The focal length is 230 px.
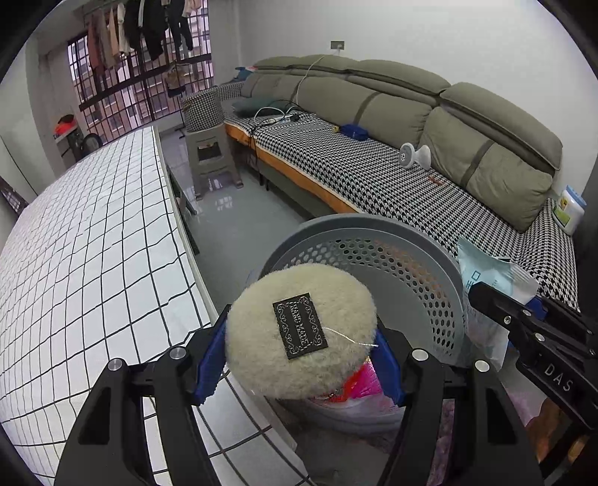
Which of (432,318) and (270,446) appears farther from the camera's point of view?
(432,318)

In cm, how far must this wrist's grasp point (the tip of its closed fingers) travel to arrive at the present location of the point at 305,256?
18.6

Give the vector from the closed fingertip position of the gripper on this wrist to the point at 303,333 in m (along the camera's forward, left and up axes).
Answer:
(-0.047, -0.002, 0.003)

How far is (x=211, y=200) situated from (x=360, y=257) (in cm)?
146.1

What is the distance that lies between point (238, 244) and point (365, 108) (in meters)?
1.109

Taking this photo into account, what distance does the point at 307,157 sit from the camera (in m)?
0.957

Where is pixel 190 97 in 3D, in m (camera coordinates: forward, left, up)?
(1.098, 0.694, 0.976)

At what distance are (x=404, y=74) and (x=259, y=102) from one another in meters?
1.059

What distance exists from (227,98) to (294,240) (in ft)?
9.285

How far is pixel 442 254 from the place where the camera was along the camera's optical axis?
0.833 ft

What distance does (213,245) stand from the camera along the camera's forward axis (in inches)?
49.65

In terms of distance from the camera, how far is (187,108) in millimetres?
1130

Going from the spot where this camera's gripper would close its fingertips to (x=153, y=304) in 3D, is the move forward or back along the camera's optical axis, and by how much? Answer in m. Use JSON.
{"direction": "forward", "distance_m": 0.055}

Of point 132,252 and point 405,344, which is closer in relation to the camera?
point 405,344

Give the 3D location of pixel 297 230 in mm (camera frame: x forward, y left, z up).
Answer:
(282, 2, 24)

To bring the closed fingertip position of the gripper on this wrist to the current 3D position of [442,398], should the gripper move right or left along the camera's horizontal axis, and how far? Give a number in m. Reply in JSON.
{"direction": "right", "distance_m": 0.045}

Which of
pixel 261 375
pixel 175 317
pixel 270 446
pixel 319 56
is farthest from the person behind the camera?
pixel 319 56

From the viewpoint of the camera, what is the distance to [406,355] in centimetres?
7.6

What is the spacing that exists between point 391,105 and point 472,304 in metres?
1.344

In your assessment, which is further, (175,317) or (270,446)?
(175,317)

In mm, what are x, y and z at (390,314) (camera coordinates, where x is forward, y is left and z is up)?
(358, -154, -109)

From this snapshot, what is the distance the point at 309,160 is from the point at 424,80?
902mm

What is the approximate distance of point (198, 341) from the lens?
0.271ft

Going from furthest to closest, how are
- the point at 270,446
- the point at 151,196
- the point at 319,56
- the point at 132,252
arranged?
the point at 319,56 → the point at 151,196 → the point at 132,252 → the point at 270,446

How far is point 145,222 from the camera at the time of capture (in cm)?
26.8

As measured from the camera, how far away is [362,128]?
1.176 metres

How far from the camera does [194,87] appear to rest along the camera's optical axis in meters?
2.738
